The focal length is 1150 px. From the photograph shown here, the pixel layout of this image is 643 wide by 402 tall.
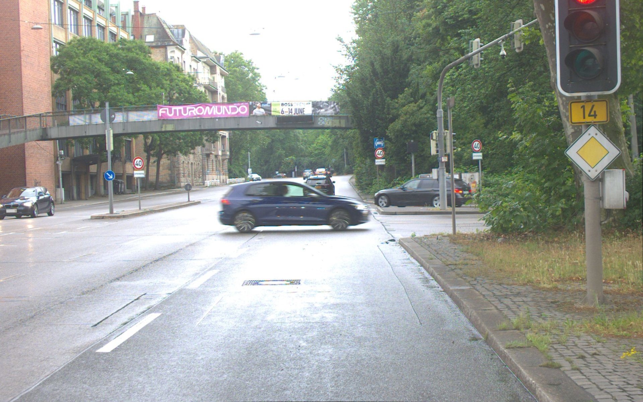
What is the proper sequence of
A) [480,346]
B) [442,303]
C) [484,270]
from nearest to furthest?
[480,346] < [442,303] < [484,270]

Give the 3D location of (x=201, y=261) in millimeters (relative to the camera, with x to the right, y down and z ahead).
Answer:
(-2152, 1165, 20969)

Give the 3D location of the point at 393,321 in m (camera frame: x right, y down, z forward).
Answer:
(0.76, 1.28, 11.89)

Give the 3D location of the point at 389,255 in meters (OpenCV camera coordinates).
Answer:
(1.33, 1.11, 21.84)

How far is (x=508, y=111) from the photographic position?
202 feet

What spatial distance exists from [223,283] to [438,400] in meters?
9.23

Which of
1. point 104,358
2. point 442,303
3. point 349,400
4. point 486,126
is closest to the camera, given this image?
point 349,400

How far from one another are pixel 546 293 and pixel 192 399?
6.32m

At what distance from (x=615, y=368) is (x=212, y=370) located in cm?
306

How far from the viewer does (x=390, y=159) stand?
6527 centimetres

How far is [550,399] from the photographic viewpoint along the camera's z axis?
24.4ft

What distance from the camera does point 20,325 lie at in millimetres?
12103

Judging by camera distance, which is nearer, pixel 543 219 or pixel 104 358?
pixel 104 358

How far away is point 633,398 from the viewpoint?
7304mm

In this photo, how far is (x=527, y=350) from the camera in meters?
9.23

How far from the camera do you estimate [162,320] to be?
12.3 m

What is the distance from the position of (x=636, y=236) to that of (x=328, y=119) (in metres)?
54.3

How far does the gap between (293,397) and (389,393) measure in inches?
27.1

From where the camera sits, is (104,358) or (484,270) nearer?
(104,358)

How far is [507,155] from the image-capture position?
6075 centimetres

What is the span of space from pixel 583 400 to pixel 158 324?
5.74 meters

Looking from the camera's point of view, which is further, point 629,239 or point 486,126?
point 486,126

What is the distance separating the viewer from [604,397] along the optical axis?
7324 mm
